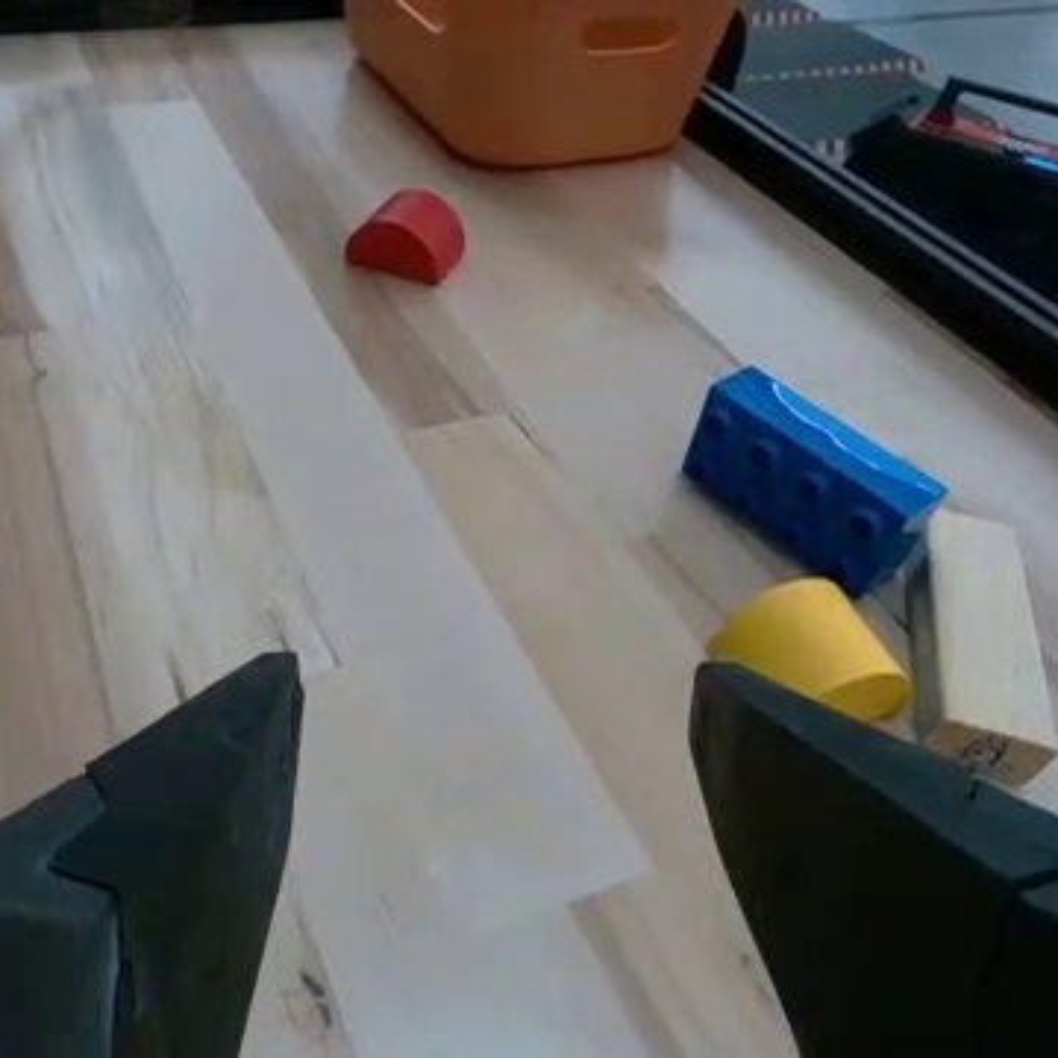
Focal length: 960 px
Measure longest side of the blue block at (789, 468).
approx. 2.6 inches

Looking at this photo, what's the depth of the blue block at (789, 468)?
approx. 10.1 inches

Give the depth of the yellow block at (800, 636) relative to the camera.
approx. 8.7 inches

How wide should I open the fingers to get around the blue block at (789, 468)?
approx. 1.4 inches

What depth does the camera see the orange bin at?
approx. 15.6 inches

